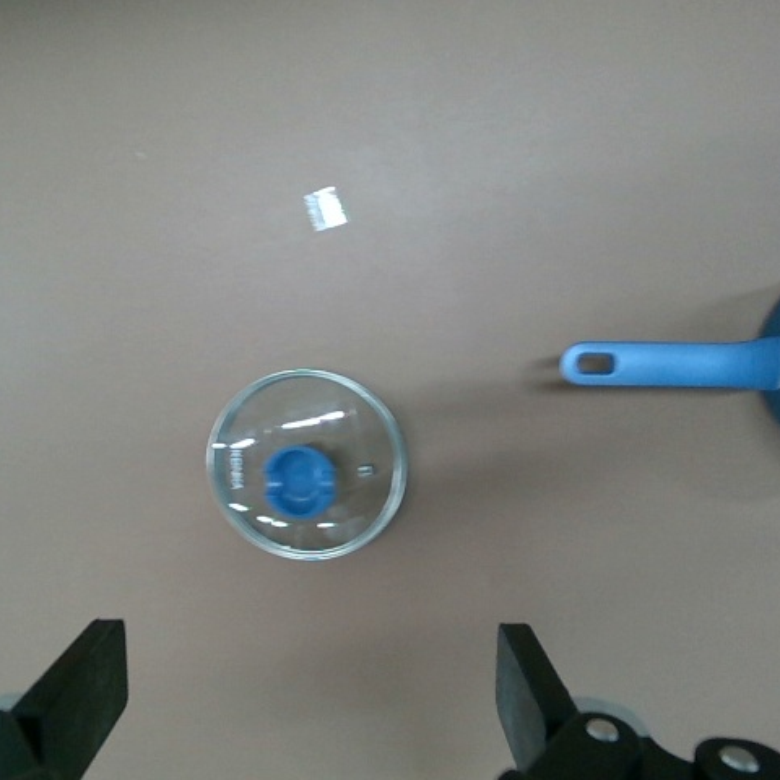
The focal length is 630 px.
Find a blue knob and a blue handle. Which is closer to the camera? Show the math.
Blue knob: pixel (301, 472), depth ~ 50.9 cm
Blue handle: pixel (766, 364), depth ~ 43.5 cm
Depths: 43.5 < 50.9
Answer: blue handle
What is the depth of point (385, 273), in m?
0.51
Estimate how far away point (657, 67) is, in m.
0.47
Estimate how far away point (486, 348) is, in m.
0.52
